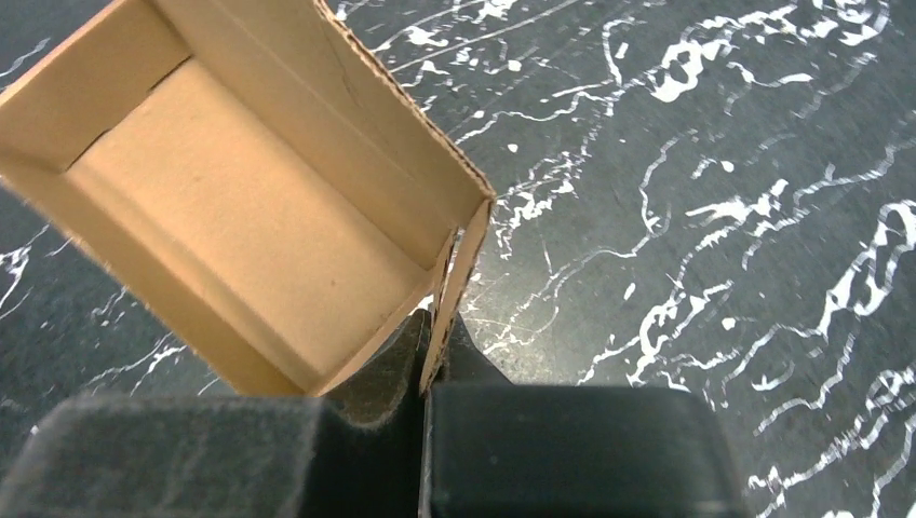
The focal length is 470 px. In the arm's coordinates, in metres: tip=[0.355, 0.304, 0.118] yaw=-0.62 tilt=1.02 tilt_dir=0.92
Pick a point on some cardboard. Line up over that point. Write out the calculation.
Cardboard: at (220, 146)
Where the gripper would land: (433, 325)
Offset right in the image ≈ -0.109 m
Offset up in the image ≈ 0.092 m
Image right, in the arm's axes = (cos(yaw), sin(yaw)) = (cos(-0.62), sin(-0.62)) = (0.814, -0.581)
Image up, in the arm's axes = (-sin(yaw), cos(yaw)) = (0.581, 0.814)
Move = offset right * image right + offset up * image up = -0.109 * (0.814, -0.581) + 0.092 * (0.581, 0.814) = (-0.035, 0.138) m
Target = tip + move = (0.355, 0.304) + (-0.035, 0.138) = (0.320, 0.442) m
Length of the move = sqrt((-0.035)^2 + 0.138^2) = 0.142 m
Lined up to begin with (within 0.02 m)? 0.142 >= 0.02, so no
